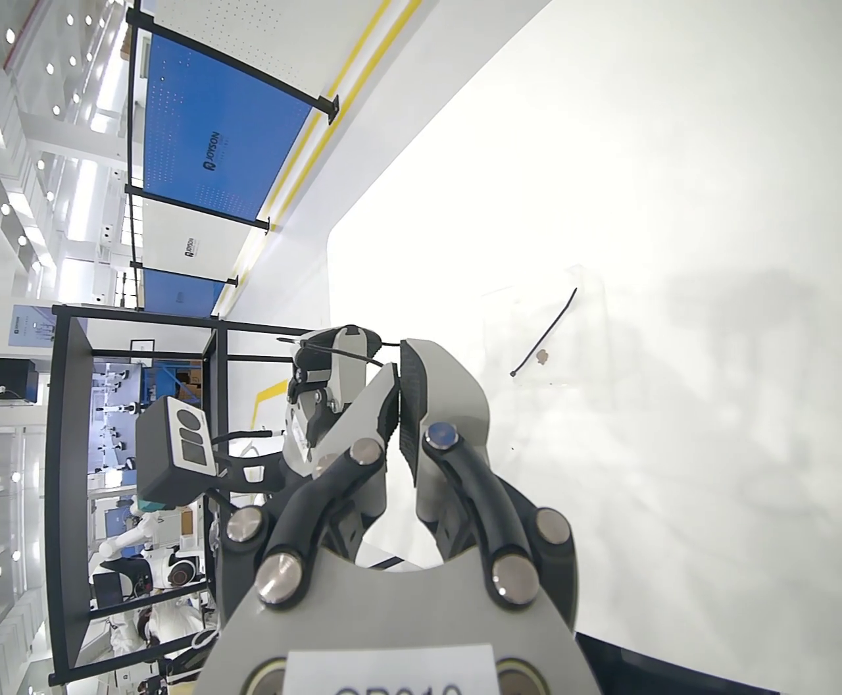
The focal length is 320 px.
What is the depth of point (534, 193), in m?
0.31
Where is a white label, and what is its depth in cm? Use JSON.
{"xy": [437, 669], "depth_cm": 4.9}
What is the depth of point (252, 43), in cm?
161.8
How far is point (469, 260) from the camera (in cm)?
37.8
